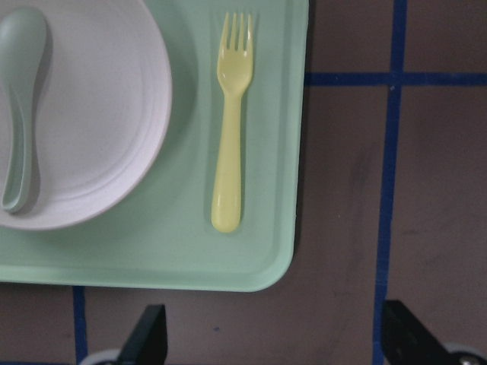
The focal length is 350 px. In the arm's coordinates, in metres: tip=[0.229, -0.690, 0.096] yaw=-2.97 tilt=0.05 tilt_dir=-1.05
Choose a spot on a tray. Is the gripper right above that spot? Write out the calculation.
Tray: pixel (156, 239)
Spot straight below the gripper: (264, 249)
Gap right in the picture ≈ -0.084 m
Gap up in the picture ≈ 0.011 m
Picture right, in the arm's axes = (cos(yaw), sin(yaw)) = (cos(-2.97), sin(-2.97)) = (-0.985, -0.171)
Picture up, in the arm's axes = (-sin(yaw), cos(yaw)) = (0.171, -0.985)
Move = gap right * picture right + gap up * picture up = -0.084 * (-0.985, -0.171) + 0.011 * (0.171, -0.985) = (0.085, 0.004) m
New position = tip + move = (0.229, -0.690) + (0.085, 0.004) = (0.314, -0.686) m
Length of the move = sqrt(0.085^2 + 0.004^2) = 0.085 m
Lined up (within 0.02 m)? 0.085 >= 0.02, so no
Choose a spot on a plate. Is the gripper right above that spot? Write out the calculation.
Plate: pixel (103, 94)
Spot straight below the gripper: (264, 249)
Gap right in the picture ≈ -0.115 m
Gap up in the picture ≈ 0.120 m
Picture right, in the arm's axes = (cos(yaw), sin(yaw)) = (cos(-2.97), sin(-2.97)) = (-0.985, -0.171)
Picture up, in the arm's axes = (-sin(yaw), cos(yaw)) = (0.171, -0.985)
Move = gap right * picture right + gap up * picture up = -0.115 * (-0.985, -0.171) + 0.120 * (0.171, -0.985) = (0.134, -0.099) m
New position = tip + move = (0.229, -0.690) + (0.134, -0.099) = (0.363, -0.789) m
Length of the move = sqrt(0.134^2 + (-0.099)^2) = 0.167 m
Lined up (within 0.02 m)? 0.167 >= 0.02, so no
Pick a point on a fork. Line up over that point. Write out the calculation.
Fork: pixel (236, 56)
Spot straight below the gripper: (264, 249)
Gap right in the picture ≈ -0.018 m
Gap up in the picture ≈ 0.145 m
Picture right, in the arm's axes = (cos(yaw), sin(yaw)) = (cos(-2.97), sin(-2.97)) = (-0.985, -0.171)
Picture up, in the arm's axes = (-sin(yaw), cos(yaw)) = (0.171, -0.985)
Move = gap right * picture right + gap up * picture up = -0.018 * (-0.985, -0.171) + 0.145 * (0.171, -0.985) = (0.043, -0.140) m
New position = tip + move = (0.229, -0.690) + (0.043, -0.140) = (0.272, -0.830) m
Length of the move = sqrt(0.043^2 + (-0.140)^2) = 0.146 m
Lined up already (within 0.02 m)? 0.146 >= 0.02, so no
